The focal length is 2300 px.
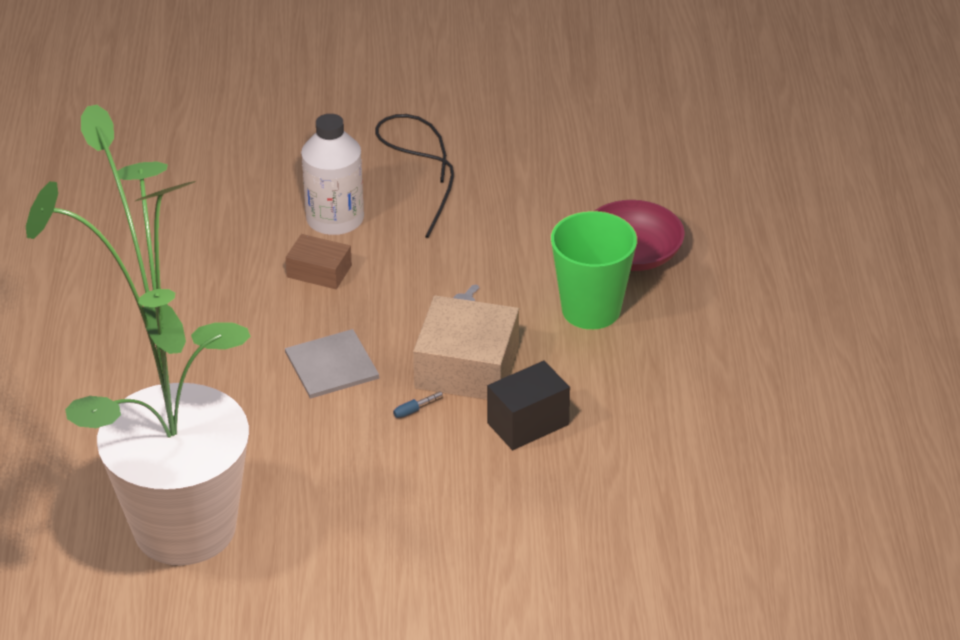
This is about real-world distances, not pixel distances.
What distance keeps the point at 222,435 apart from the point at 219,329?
0.341 ft

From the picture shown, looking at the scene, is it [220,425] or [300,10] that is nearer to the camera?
[220,425]

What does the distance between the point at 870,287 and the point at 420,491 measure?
1.830ft

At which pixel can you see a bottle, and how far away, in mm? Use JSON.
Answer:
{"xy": [332, 178], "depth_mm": 2452}

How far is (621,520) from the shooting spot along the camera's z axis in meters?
2.185

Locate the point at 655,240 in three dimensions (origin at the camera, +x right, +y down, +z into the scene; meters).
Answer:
(0.190, -0.086, 2.488)

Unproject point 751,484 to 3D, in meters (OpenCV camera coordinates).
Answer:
(0.262, 0.159, 2.220)

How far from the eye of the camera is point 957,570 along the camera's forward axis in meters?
2.136

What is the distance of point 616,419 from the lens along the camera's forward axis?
2.287 metres

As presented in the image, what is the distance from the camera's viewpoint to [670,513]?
2.191 m

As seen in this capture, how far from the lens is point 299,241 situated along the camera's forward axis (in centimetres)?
245.1

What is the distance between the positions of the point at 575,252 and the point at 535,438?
23.4 cm

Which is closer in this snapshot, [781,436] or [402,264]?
[781,436]

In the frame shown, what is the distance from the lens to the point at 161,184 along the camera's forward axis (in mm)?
2570

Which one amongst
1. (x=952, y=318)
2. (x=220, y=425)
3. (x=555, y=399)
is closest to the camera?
(x=220, y=425)

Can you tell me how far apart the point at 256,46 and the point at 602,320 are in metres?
0.647

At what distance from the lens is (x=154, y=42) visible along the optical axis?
277.6 cm

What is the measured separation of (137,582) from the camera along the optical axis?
2128 mm
